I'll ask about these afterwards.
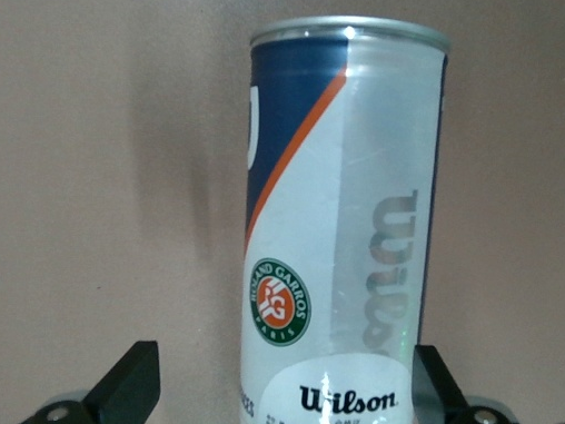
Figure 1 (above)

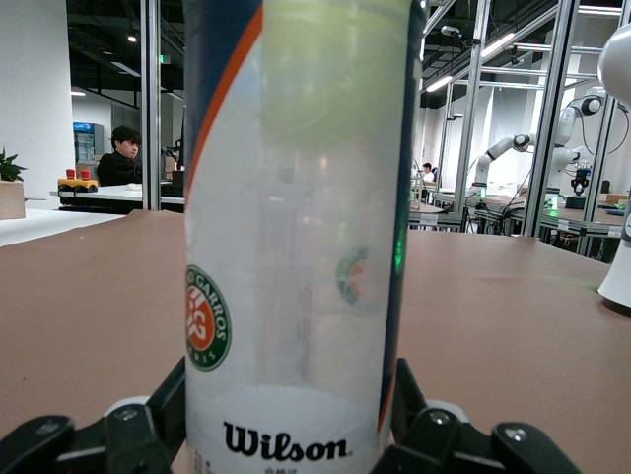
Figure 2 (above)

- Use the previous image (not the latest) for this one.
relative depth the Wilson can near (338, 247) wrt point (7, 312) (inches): -3.4
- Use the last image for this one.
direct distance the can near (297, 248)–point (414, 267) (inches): 25.0
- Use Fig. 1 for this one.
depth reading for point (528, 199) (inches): 8.2
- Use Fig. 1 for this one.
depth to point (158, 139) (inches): 8.2
